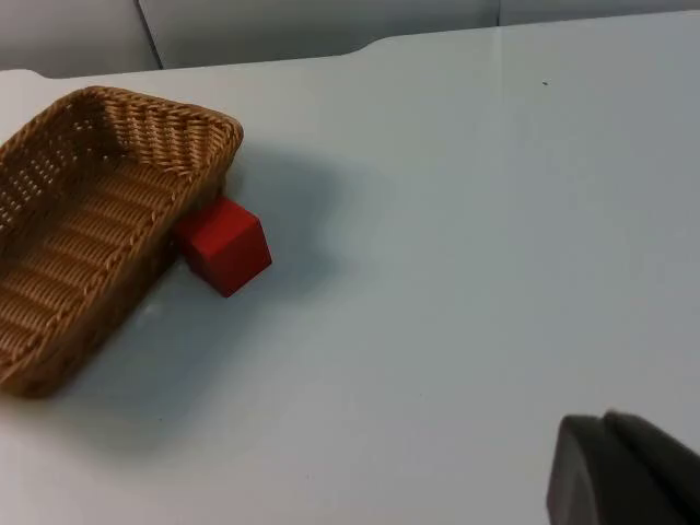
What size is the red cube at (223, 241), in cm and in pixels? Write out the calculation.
Physical size ≈ 6.5 cm
Endpoints: (204, 208), (246, 282)
Size in pixels = sqrt((246 - 204)^2 + (282 - 208)^2) = 85 px
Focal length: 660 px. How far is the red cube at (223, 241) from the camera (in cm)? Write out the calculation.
Depth = focal length * physical size / size in pixels = 660 * 6.5 / 85 = 50.5 cm
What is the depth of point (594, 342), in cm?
45.0
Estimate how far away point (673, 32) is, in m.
0.69
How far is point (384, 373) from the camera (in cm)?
45.4
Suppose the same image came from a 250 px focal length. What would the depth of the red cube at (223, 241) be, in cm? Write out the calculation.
Depth = focal length * physical size / size in pixels = 250 * 6.5 / 85 = 19.1 cm
